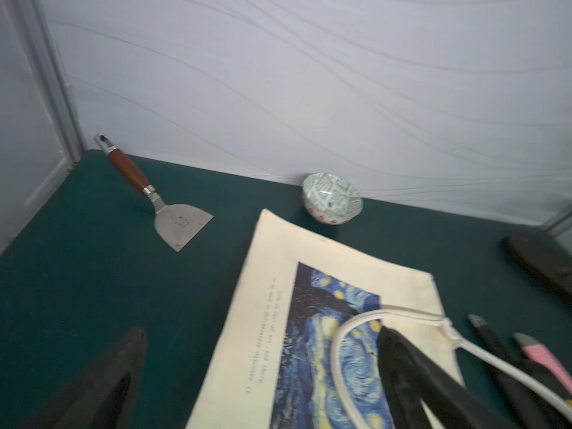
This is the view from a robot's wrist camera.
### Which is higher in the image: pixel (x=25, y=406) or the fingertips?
the fingertips

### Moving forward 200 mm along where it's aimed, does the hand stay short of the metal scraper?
yes

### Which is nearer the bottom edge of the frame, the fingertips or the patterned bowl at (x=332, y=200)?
the fingertips

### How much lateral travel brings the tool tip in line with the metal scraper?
left by 140 mm

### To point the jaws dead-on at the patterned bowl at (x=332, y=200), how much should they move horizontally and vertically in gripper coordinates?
right by 146 mm; down by 116 mm

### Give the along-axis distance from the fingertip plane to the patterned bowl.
388 mm

